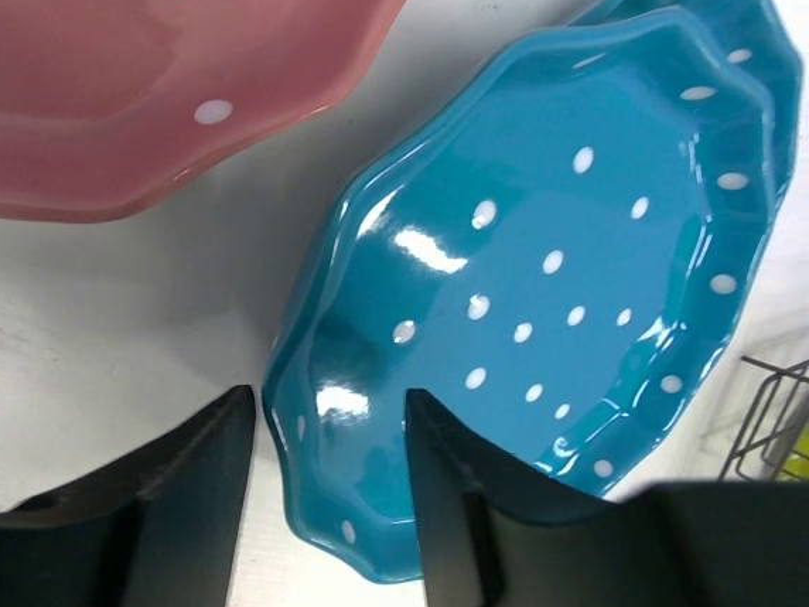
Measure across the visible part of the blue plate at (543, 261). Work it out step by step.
Real span ≈ 19.0 cm
Edge pixels: (286, 501), (766, 89)
Span in the image = √((766 - 286)² + (501 - 89)²) = 633 px
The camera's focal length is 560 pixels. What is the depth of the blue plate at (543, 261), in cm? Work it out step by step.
Depth = focal length × real span / span in the image = 560 × 19.0 / 633 = 16.8 cm
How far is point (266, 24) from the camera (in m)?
0.111
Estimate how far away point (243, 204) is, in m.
0.158
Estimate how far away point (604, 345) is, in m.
0.221
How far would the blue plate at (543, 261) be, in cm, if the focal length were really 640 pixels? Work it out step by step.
Depth = focal length × real span / span in the image = 640 × 19.0 / 633 = 19.2 cm
